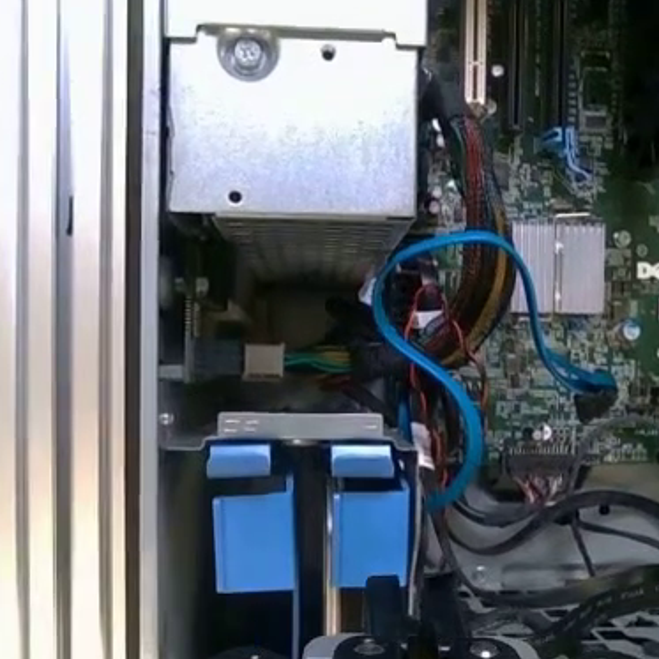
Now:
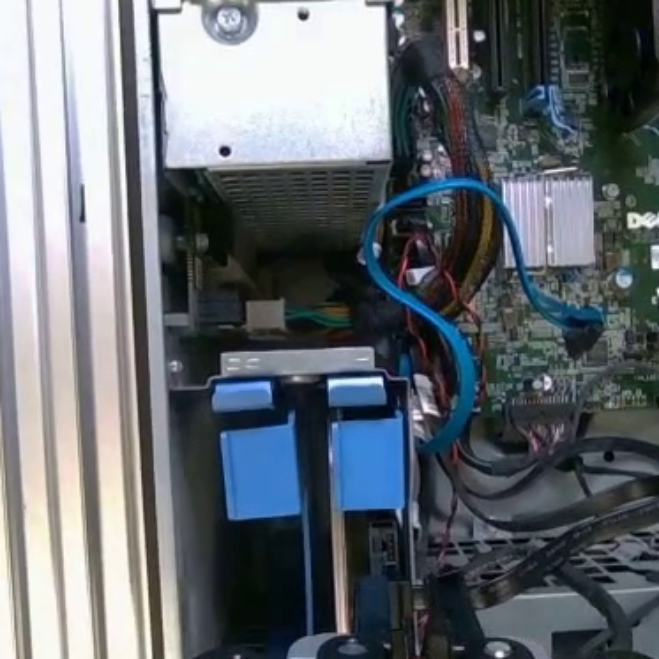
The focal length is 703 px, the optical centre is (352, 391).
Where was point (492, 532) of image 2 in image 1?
[480, 583]
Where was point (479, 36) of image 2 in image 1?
[497, 71]
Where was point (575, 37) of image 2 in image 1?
[594, 79]
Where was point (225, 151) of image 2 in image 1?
[235, 196]
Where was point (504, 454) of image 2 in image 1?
[498, 503]
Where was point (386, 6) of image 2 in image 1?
[417, 50]
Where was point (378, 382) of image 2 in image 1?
[386, 452]
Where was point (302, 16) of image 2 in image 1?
[328, 55]
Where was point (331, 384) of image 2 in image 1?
[335, 452]
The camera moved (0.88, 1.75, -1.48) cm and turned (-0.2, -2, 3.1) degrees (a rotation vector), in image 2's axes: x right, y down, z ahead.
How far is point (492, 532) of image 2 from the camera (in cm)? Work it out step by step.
Match in image 1: (480, 583)
Lens distortion: small
Without the rotation = (480, 583) rotated by (0.2, 2, -3.1) degrees = (516, 574)
Shift in y = 574 - 532 = 42 px
Pixels from centre = 574 - 391 = 183 px
Depth = (focal length * move down - pixels from centre * move ahead) / shift = (703 * 1.75 - 183 * (-1.48)) / 42 = (1230.25 - (-270.84)) / 42 = 1501.09 / 42 = 35.7 cm
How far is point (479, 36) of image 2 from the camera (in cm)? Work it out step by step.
Match in image 1: (497, 71)
Lens distortion: small
Without the rotation = (497, 71) rotated by (0.2, 2, -3.1) degrees = (505, 58)
Shift in x = 505 - 479 = 26 px
Pixels from centre = 505 - 352 = 153 px
Depth = (focal length * move right - pixels from centre * move ahead) / shift = (703 * 0.88 - 153 * (-1.48)) / 26 = (618.64 - (-226.44)) / 26 = 845.08 / 26 = 32.5 cm
